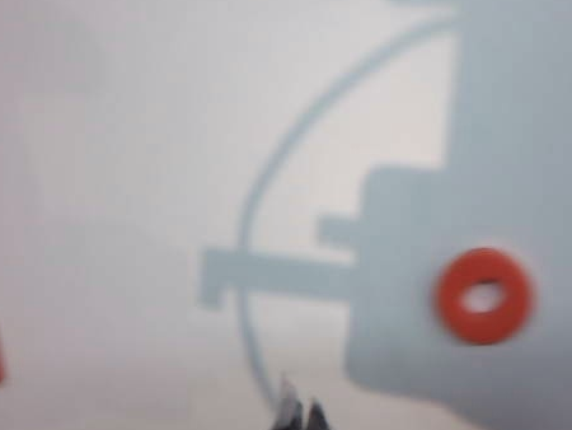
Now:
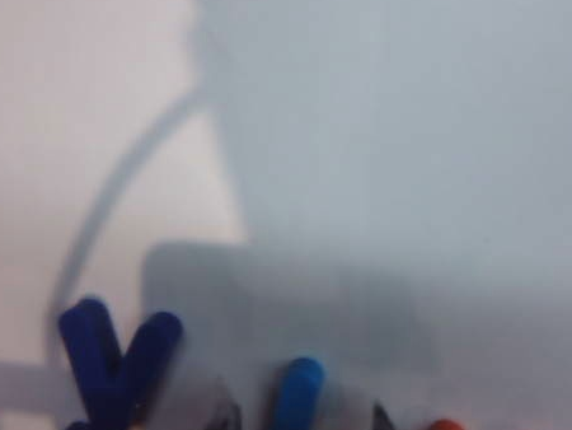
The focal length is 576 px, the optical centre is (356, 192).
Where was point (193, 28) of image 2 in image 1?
out of view
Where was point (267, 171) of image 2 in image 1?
out of view
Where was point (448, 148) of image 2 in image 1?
out of view
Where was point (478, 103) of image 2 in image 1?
out of view
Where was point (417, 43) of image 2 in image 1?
out of view
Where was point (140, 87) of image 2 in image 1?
out of view
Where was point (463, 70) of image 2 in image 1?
out of view
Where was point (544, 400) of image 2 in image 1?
out of view
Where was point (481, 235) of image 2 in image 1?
out of view
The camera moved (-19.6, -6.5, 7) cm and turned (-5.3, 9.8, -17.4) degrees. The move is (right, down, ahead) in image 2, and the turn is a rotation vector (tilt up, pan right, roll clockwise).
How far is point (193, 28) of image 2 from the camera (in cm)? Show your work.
In image 1: out of view, so can't triangulate
Depth ≈ 10.4 cm
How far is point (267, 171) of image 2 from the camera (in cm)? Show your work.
In image 1: out of view, so can't triangulate
Depth ≈ 10.6 cm
